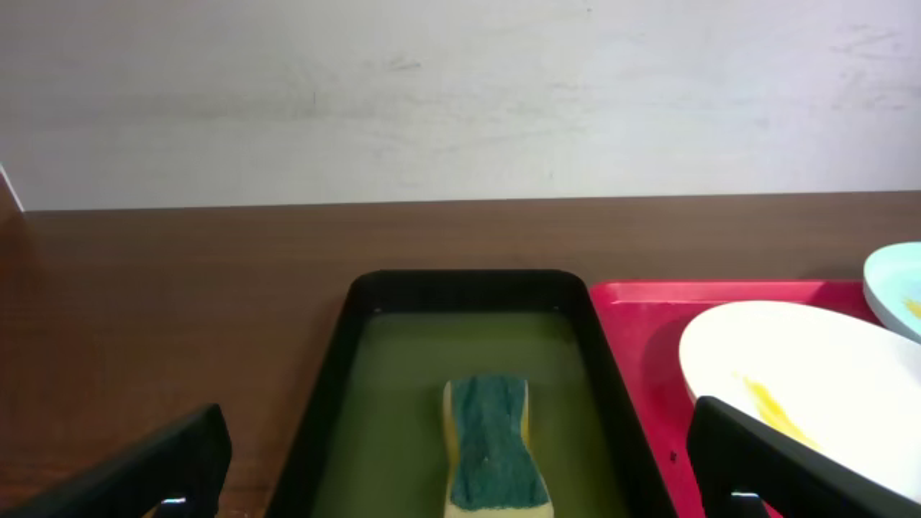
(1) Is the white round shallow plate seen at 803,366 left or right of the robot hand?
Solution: Right.
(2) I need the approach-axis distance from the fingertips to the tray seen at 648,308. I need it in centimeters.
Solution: ~27 centimeters.
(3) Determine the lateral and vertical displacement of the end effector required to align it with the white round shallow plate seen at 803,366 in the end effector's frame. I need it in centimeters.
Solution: Right 25 centimeters, then down 15 centimeters.
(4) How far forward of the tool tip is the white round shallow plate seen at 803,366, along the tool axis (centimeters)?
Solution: ~20 centimeters.
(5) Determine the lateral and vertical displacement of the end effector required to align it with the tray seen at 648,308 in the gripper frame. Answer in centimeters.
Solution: Right 16 centimeters, then down 14 centimeters.
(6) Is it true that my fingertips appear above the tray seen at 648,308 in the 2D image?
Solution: No.
